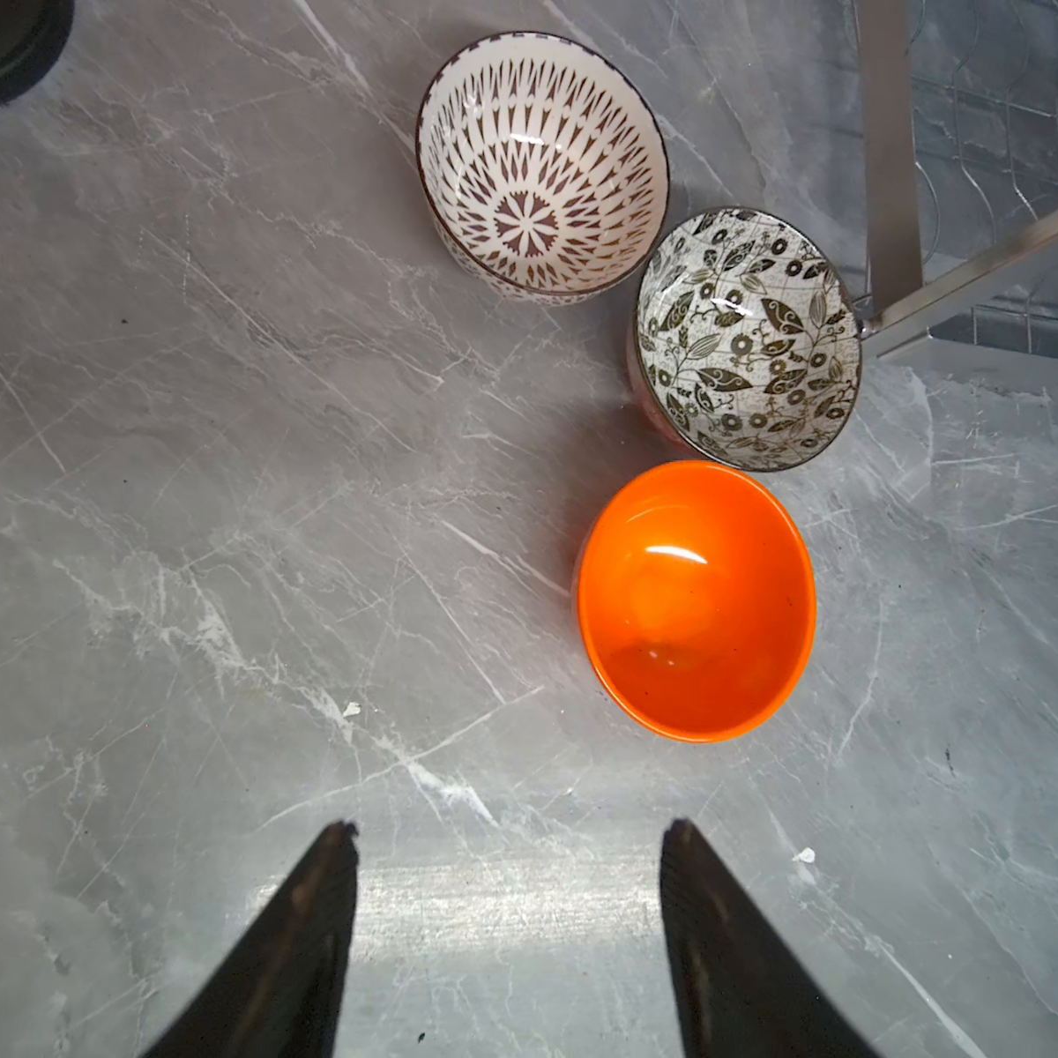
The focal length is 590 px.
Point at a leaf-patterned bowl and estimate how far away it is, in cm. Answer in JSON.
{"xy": [746, 336], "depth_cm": 31.8}
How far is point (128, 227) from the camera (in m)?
0.269
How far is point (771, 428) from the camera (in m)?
0.304
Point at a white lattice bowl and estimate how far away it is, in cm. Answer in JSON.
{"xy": [540, 152], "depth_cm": 29.7}
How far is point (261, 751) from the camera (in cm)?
26.0
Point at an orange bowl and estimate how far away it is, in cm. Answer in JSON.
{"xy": [699, 607], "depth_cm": 29.0}
